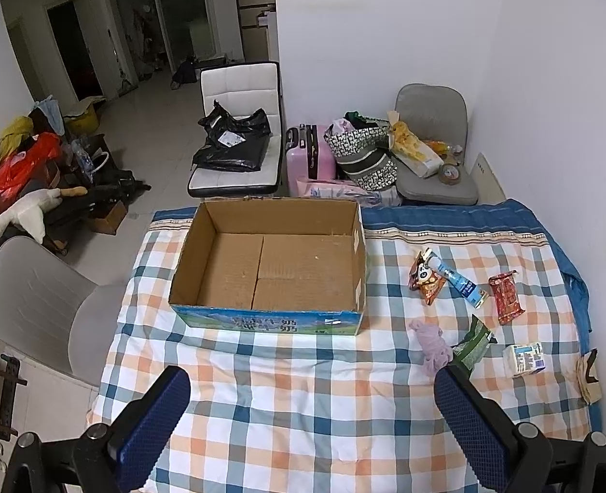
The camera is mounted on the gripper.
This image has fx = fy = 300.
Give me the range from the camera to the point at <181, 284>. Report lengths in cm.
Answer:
Roughly 50.5 centimetres from the viewpoint.
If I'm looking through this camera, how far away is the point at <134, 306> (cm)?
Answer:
56.8 centimetres, roughly.
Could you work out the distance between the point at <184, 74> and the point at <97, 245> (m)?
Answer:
Best guess: 2.673 metres.
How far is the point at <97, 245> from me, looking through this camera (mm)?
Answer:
Somewhere near 1634 millimetres.
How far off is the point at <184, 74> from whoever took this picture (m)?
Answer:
The camera is 3.140 metres from the point at <184, 74>.
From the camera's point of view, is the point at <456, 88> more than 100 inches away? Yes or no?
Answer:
no
